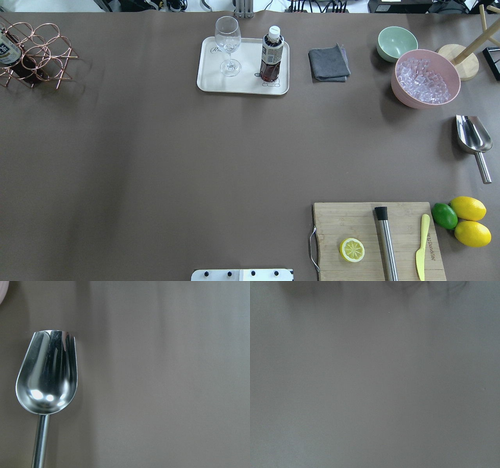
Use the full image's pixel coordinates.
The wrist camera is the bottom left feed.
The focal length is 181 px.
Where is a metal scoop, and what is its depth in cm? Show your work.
Position in the image: (46, 374)
Endpoints: (15, 387), (66, 406)
Apparent size = √((66 - 15)² + (406 - 387)²) = 54 px
True size ≈ 8.4 cm
Depth = focal length × true size / apparent size = 181 × 8.4 / 54 = 28.2 cm
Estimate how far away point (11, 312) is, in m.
0.325
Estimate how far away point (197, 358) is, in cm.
33.6
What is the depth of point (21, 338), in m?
0.327
